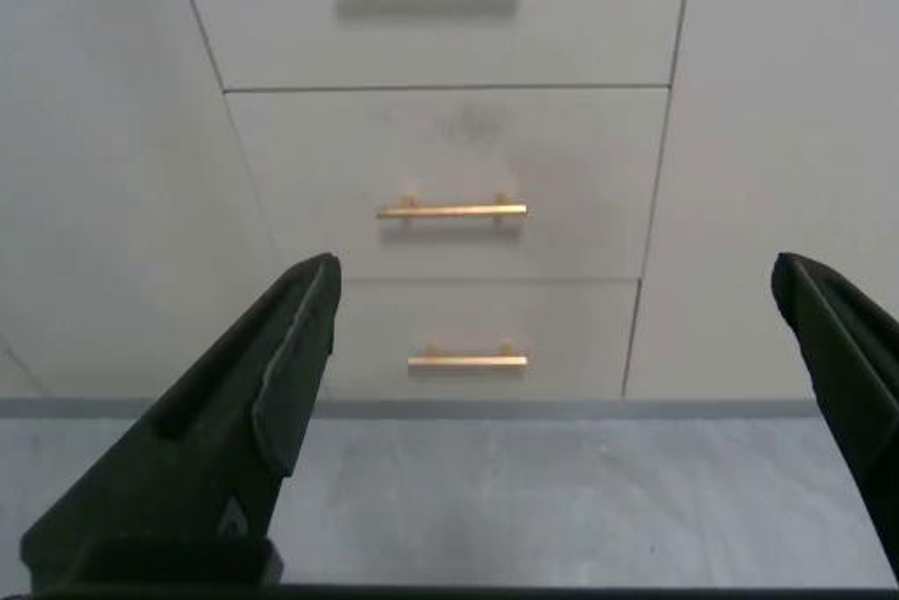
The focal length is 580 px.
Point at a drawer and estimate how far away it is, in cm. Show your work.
Pixel: (558, 27)
Edge pixels: (204, 28), (674, 28)
Size in the image = 674 - 204 = 470 px
True size ~ 40.0 cm
Distance from the camera = focal length * true size / size in the image = 580 * 40.0 / 470 = 49.4 cm
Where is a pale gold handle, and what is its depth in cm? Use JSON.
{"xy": [504, 210], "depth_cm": 60.6}
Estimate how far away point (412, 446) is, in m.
0.834
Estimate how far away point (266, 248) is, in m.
0.660
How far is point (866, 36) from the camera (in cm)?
48.8
